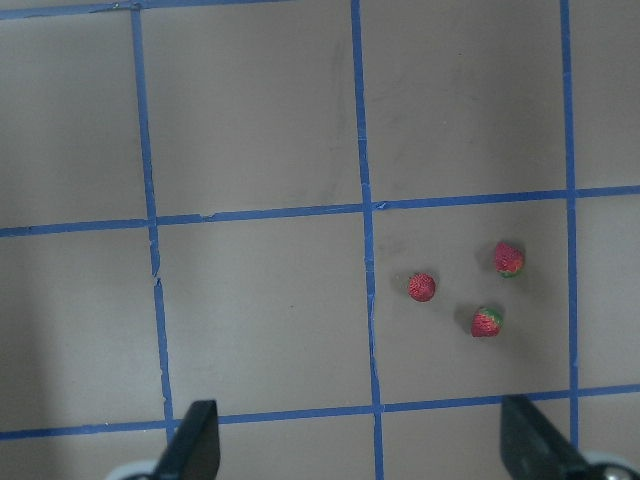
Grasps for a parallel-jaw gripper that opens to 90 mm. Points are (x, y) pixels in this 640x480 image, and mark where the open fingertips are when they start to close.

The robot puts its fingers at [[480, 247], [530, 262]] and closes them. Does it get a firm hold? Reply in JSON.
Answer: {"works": true}

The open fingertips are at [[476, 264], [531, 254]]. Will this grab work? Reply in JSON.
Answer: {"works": true}

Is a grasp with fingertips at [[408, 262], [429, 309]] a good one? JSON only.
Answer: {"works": true}

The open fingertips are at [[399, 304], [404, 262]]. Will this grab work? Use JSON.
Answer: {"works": false, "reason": "slips"}

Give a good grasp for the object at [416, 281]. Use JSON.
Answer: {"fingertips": [[405, 303], [433, 267]]}

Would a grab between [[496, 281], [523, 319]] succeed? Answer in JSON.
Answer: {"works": false, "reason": "misses"}

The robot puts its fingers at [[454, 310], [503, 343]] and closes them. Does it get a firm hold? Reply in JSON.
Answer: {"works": true}

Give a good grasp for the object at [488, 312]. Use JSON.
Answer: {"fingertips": [[468, 302], [496, 339]]}

